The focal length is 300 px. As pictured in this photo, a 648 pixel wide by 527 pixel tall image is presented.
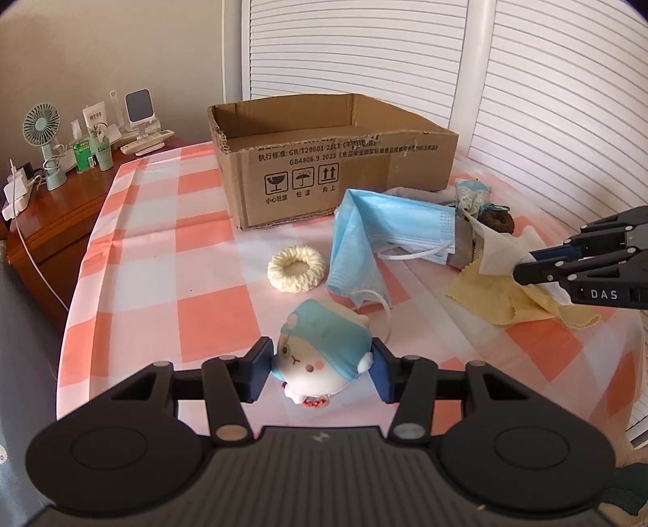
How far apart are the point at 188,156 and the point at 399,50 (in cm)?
46.5

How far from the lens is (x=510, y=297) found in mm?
208

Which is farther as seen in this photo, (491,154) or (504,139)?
(491,154)

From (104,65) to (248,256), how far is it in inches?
32.40

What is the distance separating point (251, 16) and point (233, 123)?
651 mm

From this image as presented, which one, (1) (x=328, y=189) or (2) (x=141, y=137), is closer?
(1) (x=328, y=189)

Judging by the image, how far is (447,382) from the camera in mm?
86

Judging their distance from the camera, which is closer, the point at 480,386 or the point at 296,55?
the point at 480,386

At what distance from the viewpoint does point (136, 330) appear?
0.588 feet

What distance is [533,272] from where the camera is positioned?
0.640 ft

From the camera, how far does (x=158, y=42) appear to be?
60.0cm

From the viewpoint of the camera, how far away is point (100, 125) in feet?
1.47

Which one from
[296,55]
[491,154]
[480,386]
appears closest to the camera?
[480,386]

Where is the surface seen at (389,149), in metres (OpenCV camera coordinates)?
(0.064, -0.114, 0.263)

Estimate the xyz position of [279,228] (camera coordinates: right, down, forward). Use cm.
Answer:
(-3.7, -3.8, 26.8)

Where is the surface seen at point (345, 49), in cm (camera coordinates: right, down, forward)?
(5.7, -51.6, 56.8)

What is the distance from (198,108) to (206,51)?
20.2cm

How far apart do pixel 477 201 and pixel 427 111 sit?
1.143ft

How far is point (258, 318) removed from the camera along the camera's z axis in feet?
0.65

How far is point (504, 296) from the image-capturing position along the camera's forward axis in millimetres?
209

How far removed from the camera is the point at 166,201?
0.987ft

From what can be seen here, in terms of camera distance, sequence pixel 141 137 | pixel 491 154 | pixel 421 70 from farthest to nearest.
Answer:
pixel 141 137, pixel 421 70, pixel 491 154

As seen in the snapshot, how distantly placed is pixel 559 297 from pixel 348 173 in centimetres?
21.8
